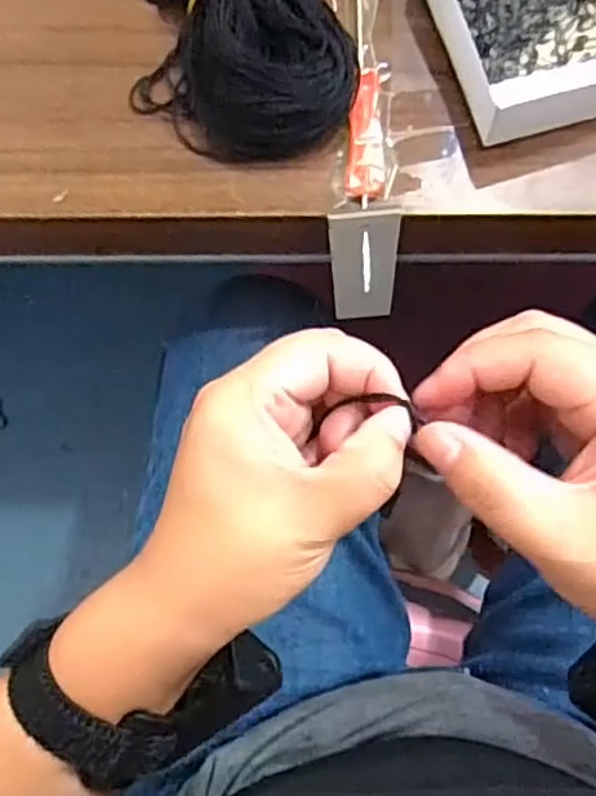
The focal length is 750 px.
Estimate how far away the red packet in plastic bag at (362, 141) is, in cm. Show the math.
Opposite edges: (365, 70), (365, 198)
True span ≈ 5.9 cm
Apparent span = 198 − 70 = 128 px
Distance = focal length × true span / apparent span = 750 × 5.9 / 128 = 34.6 cm
